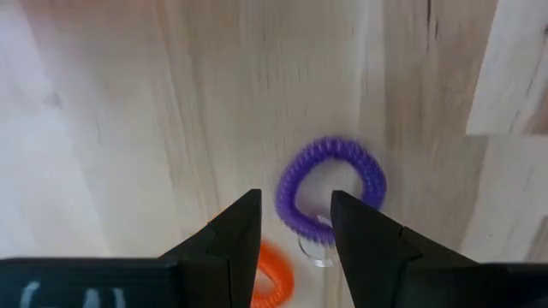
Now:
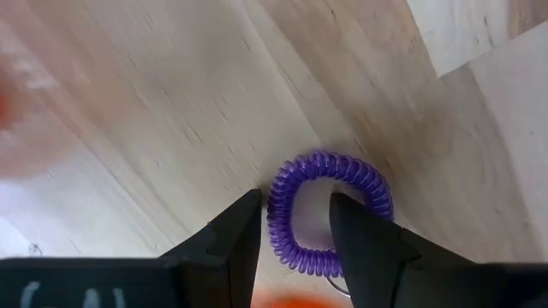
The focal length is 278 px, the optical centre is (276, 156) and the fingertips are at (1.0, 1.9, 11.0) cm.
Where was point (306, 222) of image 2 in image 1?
[311, 192]
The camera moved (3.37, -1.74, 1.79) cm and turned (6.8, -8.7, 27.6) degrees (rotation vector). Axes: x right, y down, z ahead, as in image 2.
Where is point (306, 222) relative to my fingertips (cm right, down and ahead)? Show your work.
In image 1: (311, 192)
Lens distortion: small
Without the rotation = (311, 192) rotated by (-6.8, 8.7, -27.6) degrees = (376, 195)
Parallax in x = 376 - 306 = 70 px
Pixels from centre = 376 - 276 = 100 px
Depth = (focal length * move right - pixels from centre * move ahead) / parallax = (278 * 3.37 - 100 * 1.79) / 70 = (936.86 - 179) / 70 = 757.86 / 70 = 10.8 cm
Right of the camera = (x - centre x) * depth / focal length = (306 - 276) * 10.8 / 278 = 1.2 cm
Down from the camera = (y - centre y) * depth / focal length = (222 - 156) * 10.8 / 278 = 2.6 cm
From the fingertips = (right, down, depth) - fingertips = (1.2, 2.6, 10.8) - (1.0, 1.9, 11.0) = (0.2, 0.7, -0.2) cm
Would closing now pinch that exact spot? yes
